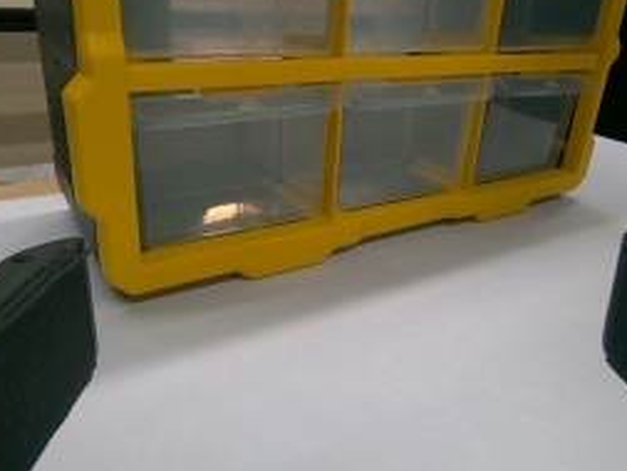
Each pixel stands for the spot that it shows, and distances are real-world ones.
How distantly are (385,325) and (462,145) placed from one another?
16.8cm

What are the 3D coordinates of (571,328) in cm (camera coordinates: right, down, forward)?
(13.3, 4.8, 28.5)

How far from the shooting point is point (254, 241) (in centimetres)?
29.9

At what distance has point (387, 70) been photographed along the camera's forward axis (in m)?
0.308

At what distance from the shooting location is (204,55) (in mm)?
254

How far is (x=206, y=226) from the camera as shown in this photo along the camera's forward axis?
295mm

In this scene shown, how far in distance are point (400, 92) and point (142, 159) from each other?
0.155m

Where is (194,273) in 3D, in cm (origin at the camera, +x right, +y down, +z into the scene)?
(-6.4, 2.0, 28.6)

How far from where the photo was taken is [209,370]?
23.5cm

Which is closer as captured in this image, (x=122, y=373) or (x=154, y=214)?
(x=122, y=373)

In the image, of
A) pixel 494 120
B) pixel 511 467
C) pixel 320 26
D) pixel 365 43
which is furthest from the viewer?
pixel 494 120

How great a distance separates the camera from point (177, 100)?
0.247 m

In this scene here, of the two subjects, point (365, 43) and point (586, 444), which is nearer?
point (586, 444)

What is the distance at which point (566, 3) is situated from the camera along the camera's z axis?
38.2 cm

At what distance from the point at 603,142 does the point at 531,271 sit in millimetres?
405

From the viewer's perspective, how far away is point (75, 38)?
22.2 cm

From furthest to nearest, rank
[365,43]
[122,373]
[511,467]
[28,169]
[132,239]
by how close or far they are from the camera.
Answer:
[28,169]
[365,43]
[132,239]
[122,373]
[511,467]

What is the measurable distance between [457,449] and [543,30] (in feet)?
1.003

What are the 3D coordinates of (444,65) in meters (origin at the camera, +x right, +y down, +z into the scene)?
(0.080, -0.104, 0.331)

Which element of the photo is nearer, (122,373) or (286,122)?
(122,373)

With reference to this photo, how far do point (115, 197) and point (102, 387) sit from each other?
0.278 ft

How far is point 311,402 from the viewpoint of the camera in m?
0.222

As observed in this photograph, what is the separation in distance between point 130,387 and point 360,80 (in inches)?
7.85
